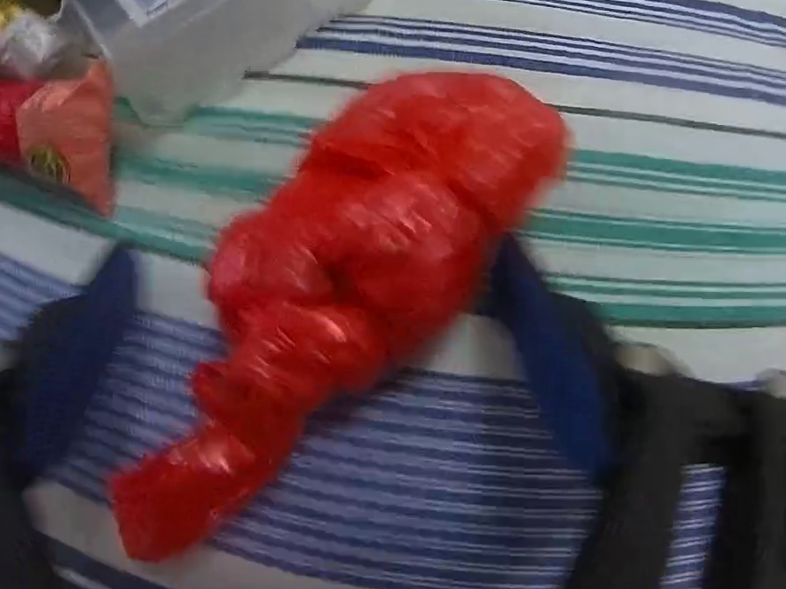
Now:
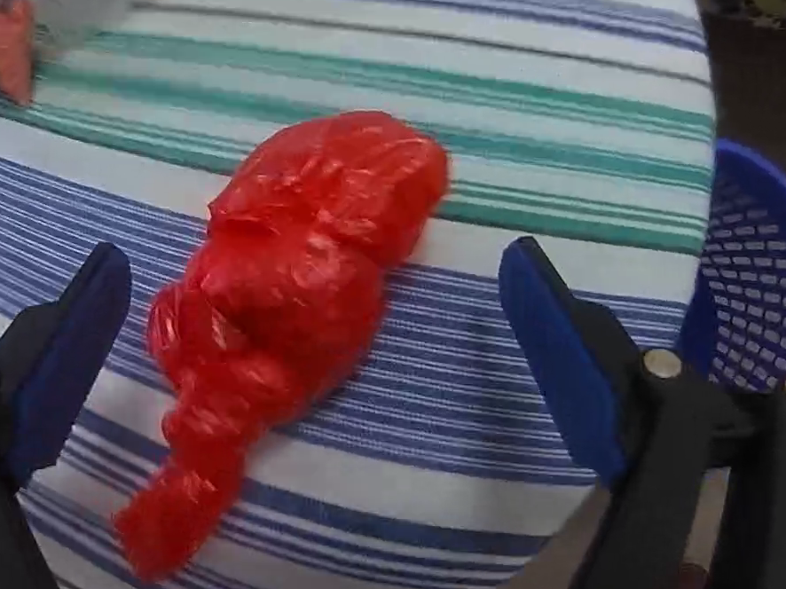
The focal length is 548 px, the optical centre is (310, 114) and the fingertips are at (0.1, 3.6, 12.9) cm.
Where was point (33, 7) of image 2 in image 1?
[112, 72]
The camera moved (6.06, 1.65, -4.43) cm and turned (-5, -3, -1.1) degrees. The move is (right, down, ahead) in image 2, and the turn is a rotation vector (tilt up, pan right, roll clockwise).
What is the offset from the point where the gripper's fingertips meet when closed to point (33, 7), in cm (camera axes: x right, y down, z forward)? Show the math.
Same point in image 1: (112, 72)
Lens distortion: too large to triangulate
Estimated depth ≈ 18.6 cm
Right of the camera ≈ -10.5 cm
Down from the camera ≈ -4.0 cm
From the fingertips = (right, down, depth) − fingertips = (-10.5, -4.0, 18.6) − (0.1, 3.6, 12.9) = (-10.6, -7.6, 5.7) cm
Is that point where the fingertips would close? no
